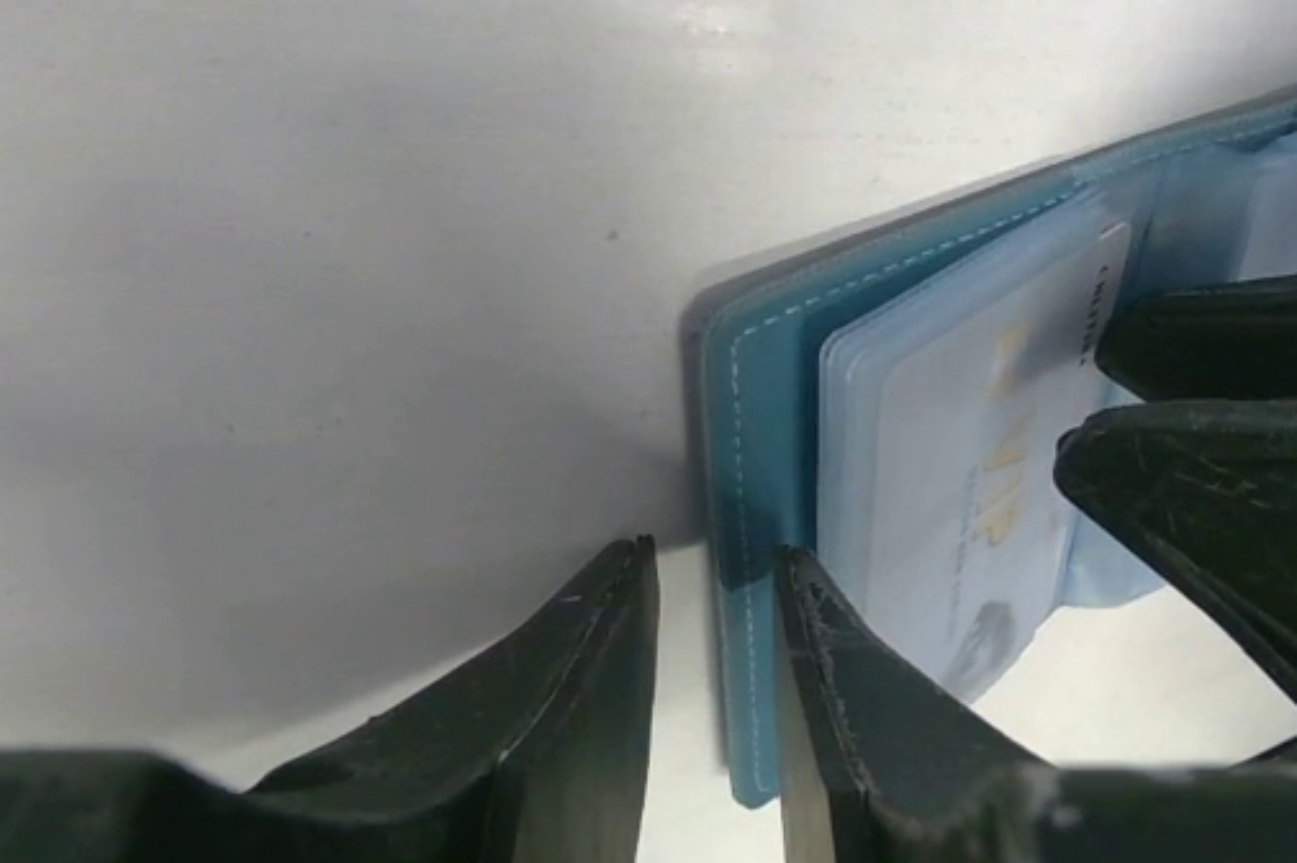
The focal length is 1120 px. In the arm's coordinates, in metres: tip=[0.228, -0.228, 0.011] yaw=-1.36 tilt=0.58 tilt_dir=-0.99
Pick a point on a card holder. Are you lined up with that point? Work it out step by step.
Card holder: at (1177, 173)
Going straight down, the gripper lands at: (710, 554)
Error right in the picture: about 0.078 m
Error up in the picture: about 0.035 m
Picture right, in the arm's axes = (cos(yaw), sin(yaw)) = (cos(-1.36), sin(-1.36)) = (0.209, -0.978)
Picture up, in the arm's axes = (-sin(yaw), cos(yaw)) = (0.978, 0.209)
Move = error right * picture right + error up * picture up = 0.078 * (0.209, -0.978) + 0.035 * (0.978, 0.209) = (0.051, -0.069) m
Target = tip + move = (0.228, -0.228) + (0.051, -0.069) = (0.279, -0.297) m
Length of the move = sqrt(0.051^2 + (-0.069)^2) = 0.086 m
Lined up (within 0.02 m)? 0.086 >= 0.02, so no
